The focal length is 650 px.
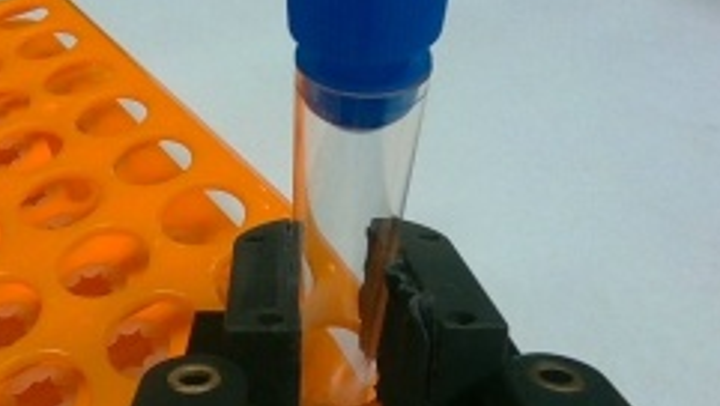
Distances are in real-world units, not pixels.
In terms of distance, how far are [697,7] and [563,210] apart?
168 millimetres

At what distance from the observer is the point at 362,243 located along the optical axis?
7.4 cm

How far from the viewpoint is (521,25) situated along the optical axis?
0.304 m

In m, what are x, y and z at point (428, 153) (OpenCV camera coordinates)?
(0.023, -0.017, 0.232)

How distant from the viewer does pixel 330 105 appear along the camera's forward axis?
0.205 ft

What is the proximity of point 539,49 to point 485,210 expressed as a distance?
0.109m

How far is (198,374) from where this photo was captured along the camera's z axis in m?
0.070

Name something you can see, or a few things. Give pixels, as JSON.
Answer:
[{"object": "clear test tube", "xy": [357, 180]}]

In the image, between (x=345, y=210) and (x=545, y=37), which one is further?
(x=545, y=37)

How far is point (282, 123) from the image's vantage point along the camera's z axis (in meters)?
0.241

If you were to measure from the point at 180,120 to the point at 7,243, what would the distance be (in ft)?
0.172

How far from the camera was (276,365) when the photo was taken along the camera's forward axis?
0.242 ft

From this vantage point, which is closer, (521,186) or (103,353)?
(103,353)

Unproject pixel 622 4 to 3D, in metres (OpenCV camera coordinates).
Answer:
(0.119, -0.090, 0.323)

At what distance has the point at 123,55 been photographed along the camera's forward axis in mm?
180

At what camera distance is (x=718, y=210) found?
21.9cm

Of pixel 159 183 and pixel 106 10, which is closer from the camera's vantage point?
pixel 159 183

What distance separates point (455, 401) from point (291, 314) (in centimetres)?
2.1
